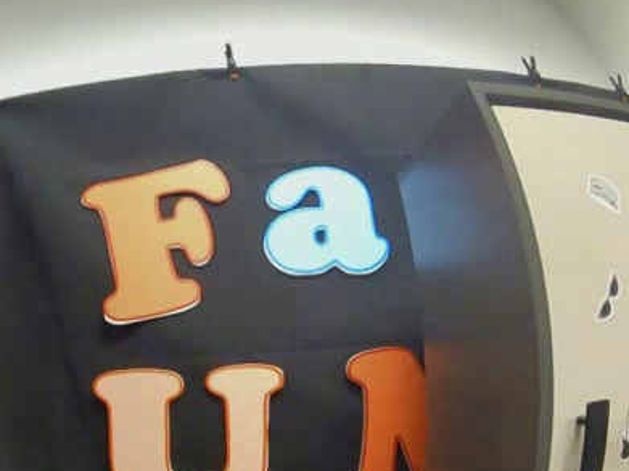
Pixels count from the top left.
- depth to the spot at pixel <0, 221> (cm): 91.4
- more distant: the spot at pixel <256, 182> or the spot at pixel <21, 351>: spot at pixel <256, 182>
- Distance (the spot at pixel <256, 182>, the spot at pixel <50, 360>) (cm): 58.0
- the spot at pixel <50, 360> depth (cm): 84.1
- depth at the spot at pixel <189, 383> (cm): 86.6
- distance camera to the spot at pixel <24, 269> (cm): 89.5
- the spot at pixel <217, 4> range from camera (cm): 156.4
